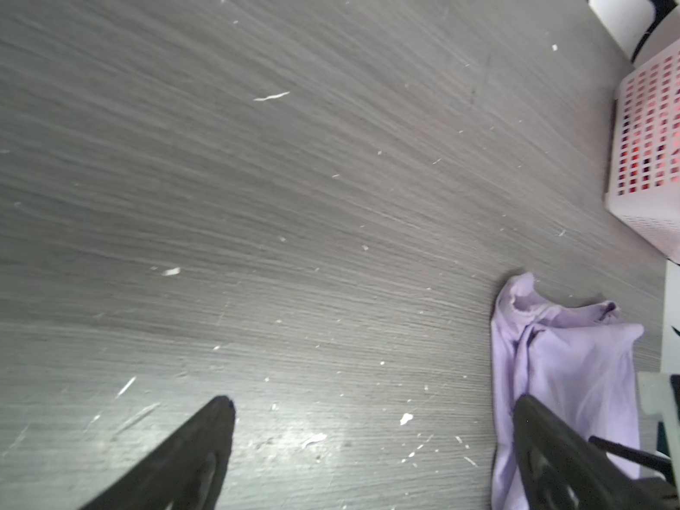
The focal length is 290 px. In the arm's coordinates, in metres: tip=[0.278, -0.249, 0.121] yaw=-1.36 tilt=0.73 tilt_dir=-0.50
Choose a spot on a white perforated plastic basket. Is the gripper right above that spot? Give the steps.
White perforated plastic basket: at (660, 189)
Where the gripper would land: (282, 344)
Offset right in the picture ~ 0.408 m
Offset up in the picture ~ 0.128 m
Picture right, in the arm's axes = (cos(yaw), sin(yaw)) = (cos(-1.36), sin(-1.36)) = (0.209, -0.978)
Picture up, in the arm's axes = (-sin(yaw), cos(yaw)) = (0.978, 0.209)
Move = offset right * picture right + offset up * picture up = 0.408 * (0.209, -0.978) + 0.128 * (0.978, 0.209) = (0.210, -0.372) m
Target = tip + move = (0.278, -0.249) + (0.210, -0.372) = (0.488, -0.621) m
Distance to move = sqrt(0.210**2 + (-0.372)**2) = 0.427 m
Lined up (within 0.02 m)? 0.427 >= 0.02, so no
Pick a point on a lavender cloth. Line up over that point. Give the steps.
Lavender cloth: at (562, 352)
Where the gripper would land: (282, 344)
Offset right in the picture ~ 0.287 m
Offset up in the picture ~ -0.039 m
Picture right, in the arm's axes = (cos(yaw), sin(yaw)) = (cos(-1.36), sin(-1.36)) = (0.209, -0.978)
Picture up, in the arm's axes = (-sin(yaw), cos(yaw)) = (0.978, 0.209)
Move = offset right * picture right + offset up * picture up = 0.287 * (0.209, -0.978) + (-0.039) * (0.978, 0.209) = (0.022, -0.289) m
Target = tip + move = (0.278, -0.249) + (0.022, -0.289) = (0.300, -0.538) m
Distance to move = sqrt(0.022**2 + (-0.289)**2) = 0.290 m
Lined up before the move (within 0.02 m)? 0.290 >= 0.02, so no
